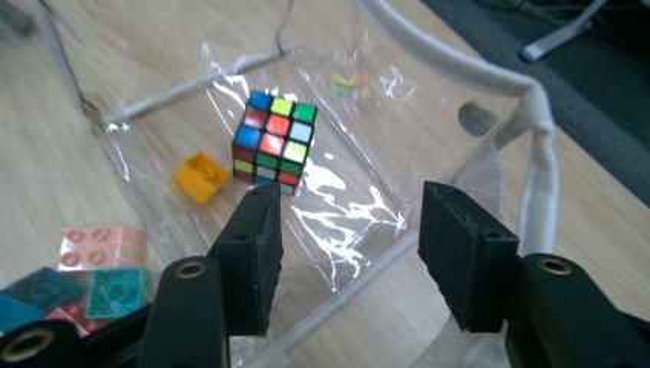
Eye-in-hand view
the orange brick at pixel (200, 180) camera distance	26.1 cm
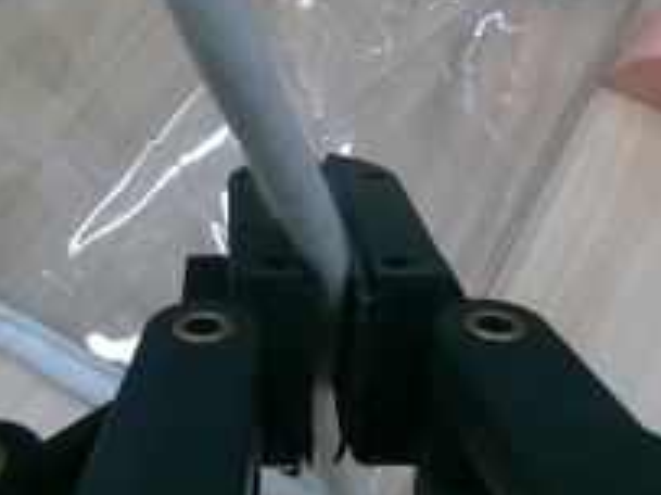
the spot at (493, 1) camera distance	21.5 cm
